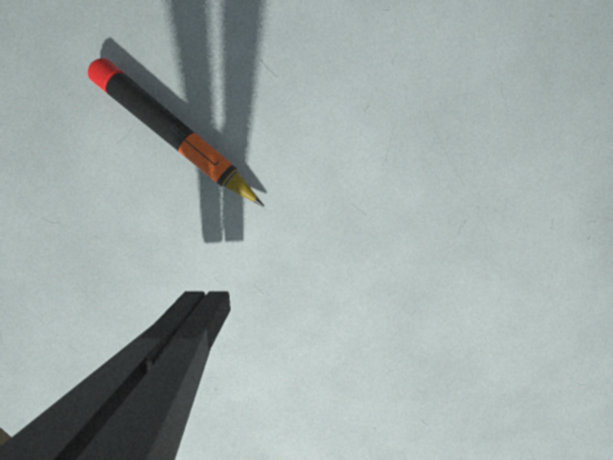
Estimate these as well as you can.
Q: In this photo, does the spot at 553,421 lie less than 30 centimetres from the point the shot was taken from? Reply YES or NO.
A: YES
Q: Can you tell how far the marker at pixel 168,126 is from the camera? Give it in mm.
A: It's 107 millimetres away.
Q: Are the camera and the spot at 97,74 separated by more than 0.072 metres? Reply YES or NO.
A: YES
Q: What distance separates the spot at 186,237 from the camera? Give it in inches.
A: Its depth is about 5.2 inches.
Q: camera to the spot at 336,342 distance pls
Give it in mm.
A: It's about 155 millimetres away.
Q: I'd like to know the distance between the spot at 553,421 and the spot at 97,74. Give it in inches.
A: Somewhere around 13.1 inches.
